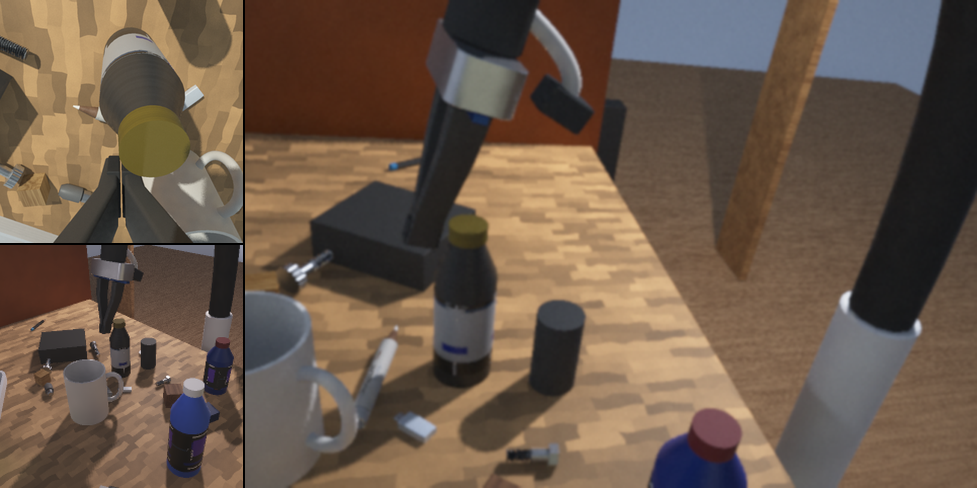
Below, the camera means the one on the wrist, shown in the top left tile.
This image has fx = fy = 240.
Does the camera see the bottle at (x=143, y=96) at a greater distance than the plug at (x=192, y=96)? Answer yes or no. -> No.
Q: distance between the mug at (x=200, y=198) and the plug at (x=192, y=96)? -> Approx. 0.100 m.
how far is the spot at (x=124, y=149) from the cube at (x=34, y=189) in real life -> Approx. 0.218 m.
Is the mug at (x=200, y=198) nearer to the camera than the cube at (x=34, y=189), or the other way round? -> The mug.
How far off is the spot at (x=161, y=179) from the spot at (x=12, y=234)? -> Approx. 0.234 m.
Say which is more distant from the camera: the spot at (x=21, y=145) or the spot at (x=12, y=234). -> The spot at (x=12, y=234).
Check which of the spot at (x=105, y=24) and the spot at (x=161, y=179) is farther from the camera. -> The spot at (x=161, y=179).
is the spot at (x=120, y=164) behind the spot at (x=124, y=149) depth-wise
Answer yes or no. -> Yes.
